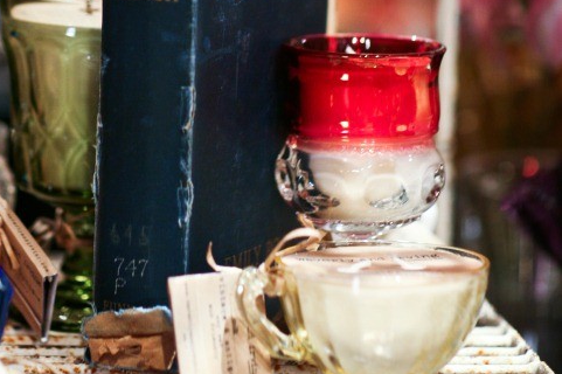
Has the dark speckled book near (202, 47) got more than 2000 mm of space between it and the camera?
Options: No | Yes
Answer: No
Say whether the candle in glass cup near (56, 110) is located less than 2600 mm from the camera that shot this.
Options: No | Yes
Answer: Yes
Work out how far the dark speckled book near (202, 47) is from the candle in glass cup near (56, 110).
Options: 76 mm | 119 mm
Answer: 119 mm
What's the camera depth reading for the red glass votive holder?
Options: 4057 mm | 8233 mm | 1999 mm | 985 mm
Answer: 985 mm
